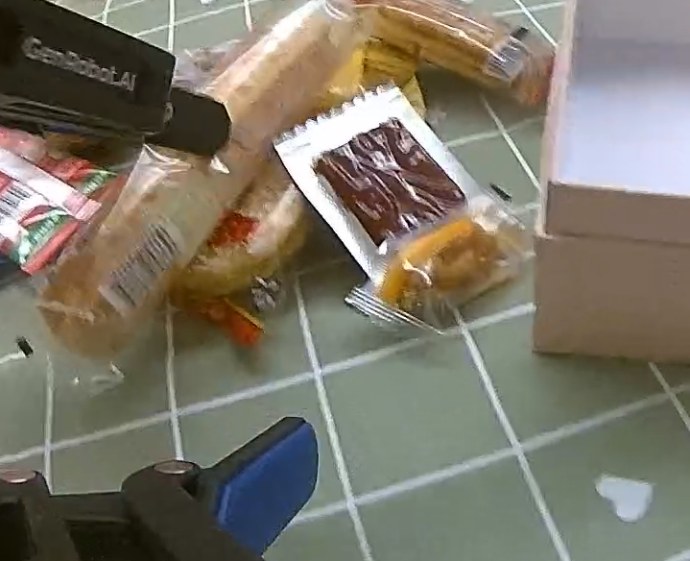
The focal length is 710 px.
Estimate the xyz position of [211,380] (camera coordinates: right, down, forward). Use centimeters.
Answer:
(-4.6, 3.4, 24.1)

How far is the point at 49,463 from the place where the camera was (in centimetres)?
23.1

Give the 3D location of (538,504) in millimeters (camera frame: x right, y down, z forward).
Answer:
(52, 63, 189)

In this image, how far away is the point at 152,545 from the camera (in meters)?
0.079

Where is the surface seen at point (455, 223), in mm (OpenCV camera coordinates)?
(38, -20, 245)

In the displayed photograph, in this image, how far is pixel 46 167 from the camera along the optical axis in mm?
317

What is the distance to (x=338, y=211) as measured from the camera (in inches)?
9.83

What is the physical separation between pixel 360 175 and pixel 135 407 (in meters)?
0.114

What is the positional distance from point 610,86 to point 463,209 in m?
0.118

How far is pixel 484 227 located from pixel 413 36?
0.395ft

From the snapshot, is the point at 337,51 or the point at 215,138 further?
the point at 337,51

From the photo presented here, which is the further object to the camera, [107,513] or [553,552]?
[553,552]

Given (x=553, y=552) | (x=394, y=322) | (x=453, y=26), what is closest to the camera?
(x=553, y=552)

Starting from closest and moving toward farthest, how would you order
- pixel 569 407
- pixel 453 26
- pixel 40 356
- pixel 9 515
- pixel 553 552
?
1. pixel 9 515
2. pixel 553 552
3. pixel 569 407
4. pixel 40 356
5. pixel 453 26

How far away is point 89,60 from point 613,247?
13.8 centimetres

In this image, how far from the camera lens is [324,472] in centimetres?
21.0

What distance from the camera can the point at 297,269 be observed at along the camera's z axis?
0.881 ft

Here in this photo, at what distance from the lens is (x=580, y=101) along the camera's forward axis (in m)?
0.304

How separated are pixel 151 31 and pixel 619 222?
0.359m

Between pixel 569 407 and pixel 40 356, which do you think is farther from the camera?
pixel 40 356

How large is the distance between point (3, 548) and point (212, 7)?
418 millimetres

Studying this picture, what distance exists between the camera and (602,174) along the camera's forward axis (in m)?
0.270

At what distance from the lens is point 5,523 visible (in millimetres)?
81
